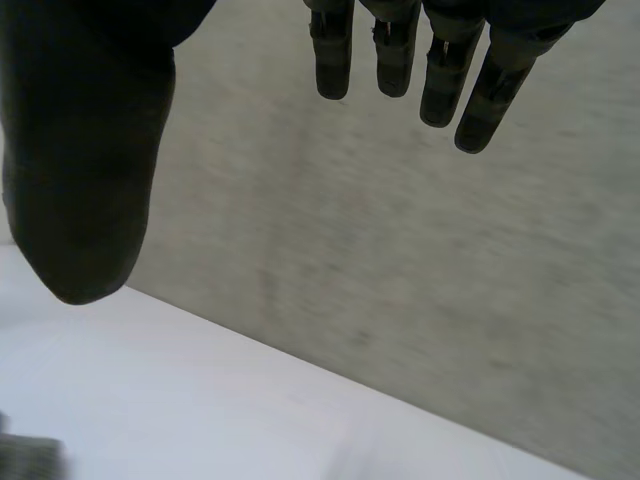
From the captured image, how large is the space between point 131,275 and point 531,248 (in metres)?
0.710

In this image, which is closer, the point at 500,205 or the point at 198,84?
the point at 500,205

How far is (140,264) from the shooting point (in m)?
0.773

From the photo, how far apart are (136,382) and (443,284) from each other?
441mm

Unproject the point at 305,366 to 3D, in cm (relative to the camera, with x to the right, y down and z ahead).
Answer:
(-1.8, 21.3, 64.6)

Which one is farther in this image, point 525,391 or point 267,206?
point 267,206

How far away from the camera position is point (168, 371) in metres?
0.529

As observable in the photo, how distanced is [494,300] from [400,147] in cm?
26.6

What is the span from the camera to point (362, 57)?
0.618 metres

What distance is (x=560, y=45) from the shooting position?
0.531 meters

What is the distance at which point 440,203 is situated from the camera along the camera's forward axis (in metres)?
0.589

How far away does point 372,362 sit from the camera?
0.632 m

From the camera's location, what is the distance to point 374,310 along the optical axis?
0.628 m

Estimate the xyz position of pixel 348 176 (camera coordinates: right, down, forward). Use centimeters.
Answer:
(5.1, -9.6, 63.3)

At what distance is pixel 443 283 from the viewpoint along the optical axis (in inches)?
23.32

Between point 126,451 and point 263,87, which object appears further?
point 263,87

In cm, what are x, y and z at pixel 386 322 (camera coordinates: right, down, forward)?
(11.1, 13.6, 62.3)

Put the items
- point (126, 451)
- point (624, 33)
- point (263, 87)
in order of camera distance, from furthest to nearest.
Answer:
point (263, 87)
point (624, 33)
point (126, 451)

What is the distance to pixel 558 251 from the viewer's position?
54.2 cm

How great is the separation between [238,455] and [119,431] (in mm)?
125

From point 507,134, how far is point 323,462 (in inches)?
19.40

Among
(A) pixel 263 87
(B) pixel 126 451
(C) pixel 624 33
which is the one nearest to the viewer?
(B) pixel 126 451

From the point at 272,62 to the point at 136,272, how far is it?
47.5cm
